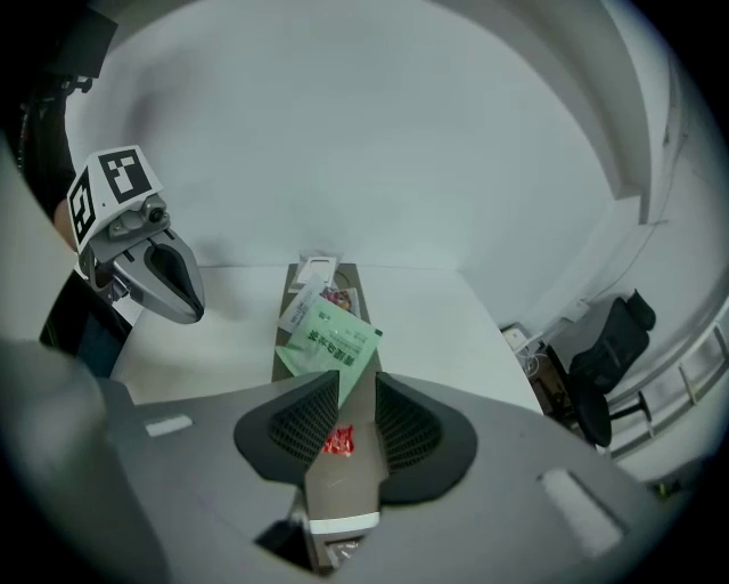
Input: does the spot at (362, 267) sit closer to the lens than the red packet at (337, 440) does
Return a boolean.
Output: false
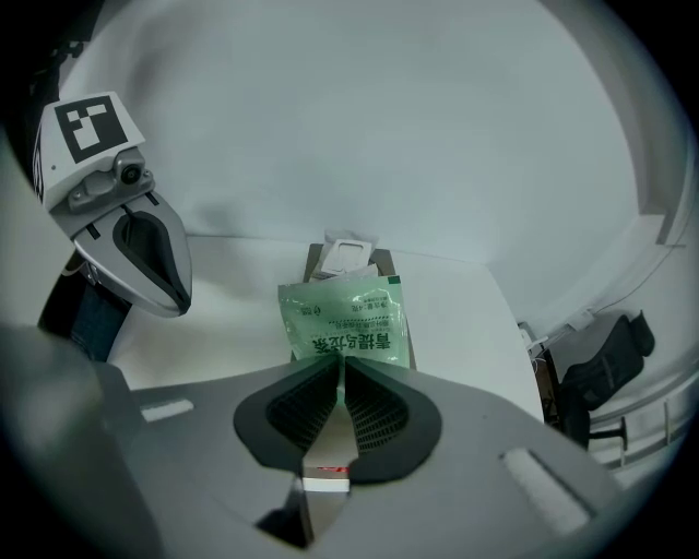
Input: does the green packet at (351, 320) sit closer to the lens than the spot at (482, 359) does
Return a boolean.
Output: true
